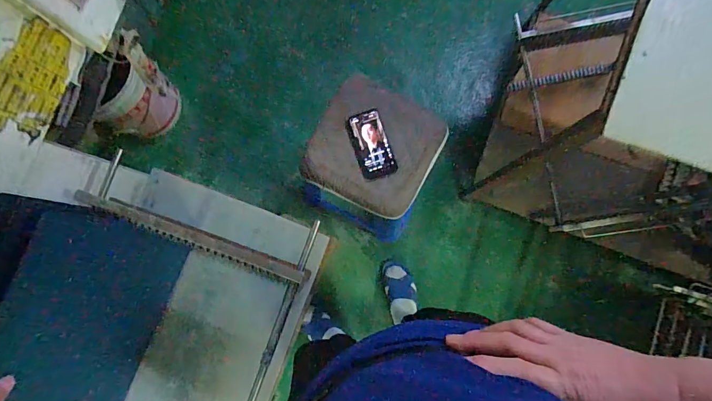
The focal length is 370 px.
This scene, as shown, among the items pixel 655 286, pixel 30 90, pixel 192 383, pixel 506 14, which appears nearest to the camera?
pixel 30 90

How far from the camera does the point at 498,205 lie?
4.340ft

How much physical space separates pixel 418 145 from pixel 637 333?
3.404 feet

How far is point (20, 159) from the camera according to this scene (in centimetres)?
53.4

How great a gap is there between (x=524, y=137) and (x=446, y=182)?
0.950 feet

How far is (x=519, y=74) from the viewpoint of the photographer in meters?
1.205

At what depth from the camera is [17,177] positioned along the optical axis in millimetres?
540

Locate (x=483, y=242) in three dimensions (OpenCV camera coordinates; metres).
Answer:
(0.454, 0.151, 1.342)

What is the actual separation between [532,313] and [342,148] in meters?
0.965

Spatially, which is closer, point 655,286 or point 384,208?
point 384,208

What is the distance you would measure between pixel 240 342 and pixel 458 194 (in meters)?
0.895

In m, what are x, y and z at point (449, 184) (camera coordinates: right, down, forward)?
(0.336, -0.056, 1.357)

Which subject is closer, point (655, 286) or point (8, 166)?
point (8, 166)

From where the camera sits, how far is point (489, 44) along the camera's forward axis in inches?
58.18

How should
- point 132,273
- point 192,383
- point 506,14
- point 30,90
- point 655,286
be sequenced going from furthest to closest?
point 506,14 → point 655,286 → point 192,383 → point 132,273 → point 30,90

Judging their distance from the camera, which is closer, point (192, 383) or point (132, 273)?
point (132, 273)

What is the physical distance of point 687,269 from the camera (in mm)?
1340

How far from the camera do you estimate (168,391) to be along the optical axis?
81.3 cm

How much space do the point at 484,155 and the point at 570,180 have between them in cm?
27.5

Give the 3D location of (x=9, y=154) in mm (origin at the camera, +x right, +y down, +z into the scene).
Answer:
(-489, -65, 516)

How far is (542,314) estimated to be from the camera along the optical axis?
1.358 meters

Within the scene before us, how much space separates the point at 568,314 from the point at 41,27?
159.4 cm

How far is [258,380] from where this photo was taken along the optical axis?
0.596 metres
